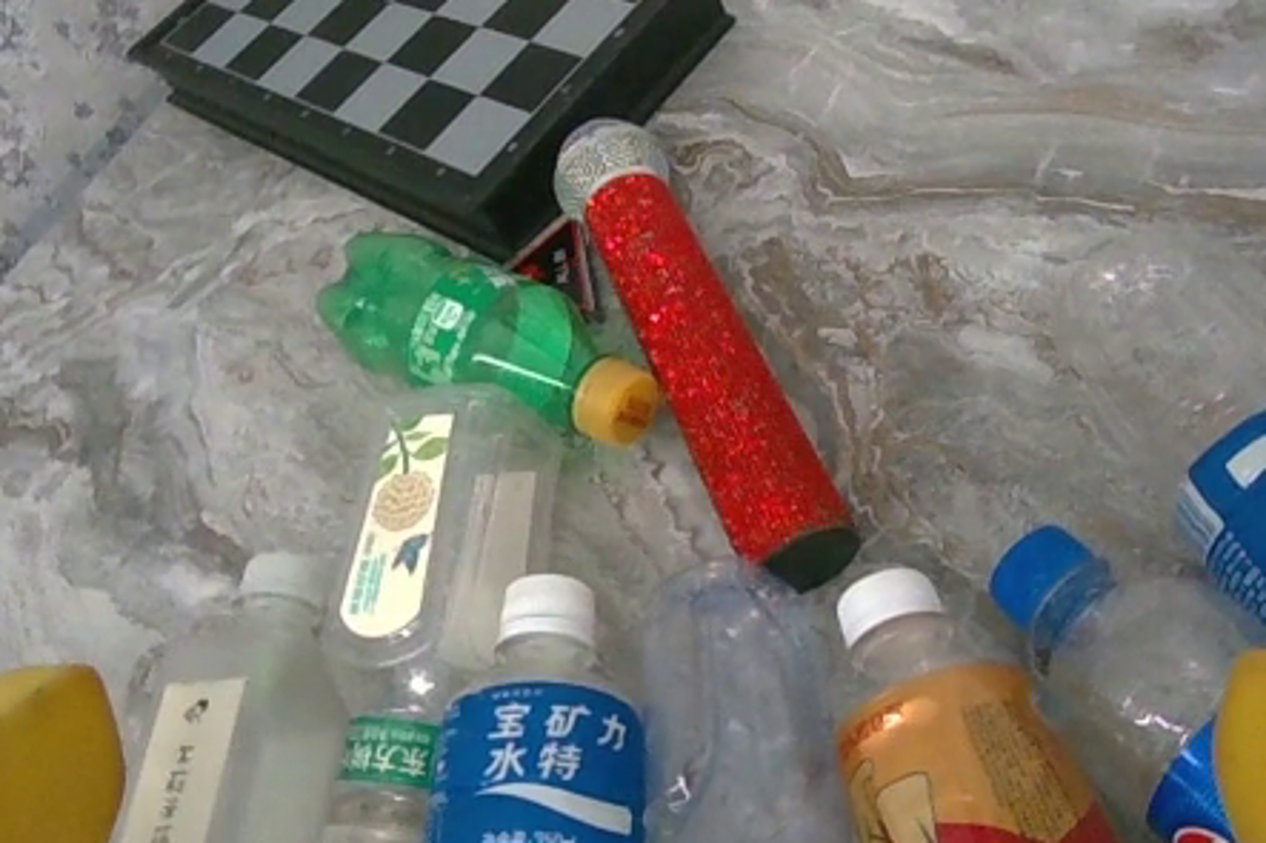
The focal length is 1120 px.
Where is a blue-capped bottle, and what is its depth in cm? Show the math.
Position in the image: (1133, 661)
Opposite edges: (1097, 786), (1246, 616)
Size in pixels = sqrt((1246 - 1097)^2 + (786 - 616)^2) = 226 px
Actual size ≈ 5.6 cm
Depth = focal length * actual size / size in pixels = 1120 * 5.6 / 226 = 27.8 cm
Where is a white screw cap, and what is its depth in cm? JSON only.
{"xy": [275, 575], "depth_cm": 40.4}
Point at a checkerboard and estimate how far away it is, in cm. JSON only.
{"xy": [415, 50], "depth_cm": 58.9}
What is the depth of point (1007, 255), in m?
0.428
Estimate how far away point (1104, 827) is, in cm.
26.2
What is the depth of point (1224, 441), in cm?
29.6
